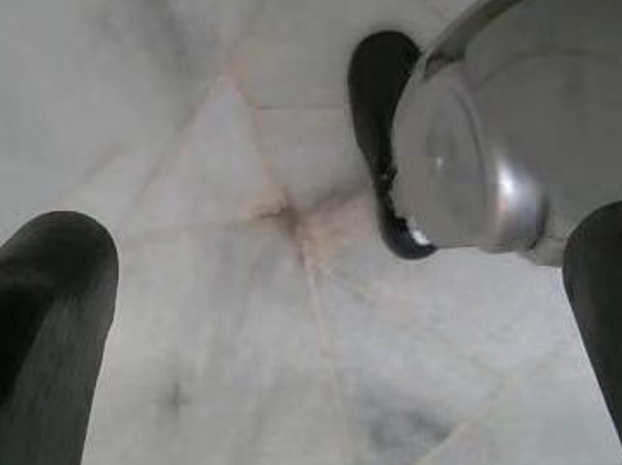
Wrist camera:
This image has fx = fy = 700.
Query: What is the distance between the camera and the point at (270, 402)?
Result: The camera is separated from the point at (270, 402) by 63.5 cm.
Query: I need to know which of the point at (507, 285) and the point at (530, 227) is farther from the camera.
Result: Of the point at (507, 285) and the point at (530, 227), the one farther from the camera is the point at (507, 285).
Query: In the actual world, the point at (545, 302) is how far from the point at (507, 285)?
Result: The Euclidean distance from the point at (545, 302) to the point at (507, 285) measures 3.6 cm.
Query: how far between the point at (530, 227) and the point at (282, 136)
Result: The point at (530, 227) and the point at (282, 136) are 38.3 cm apart.
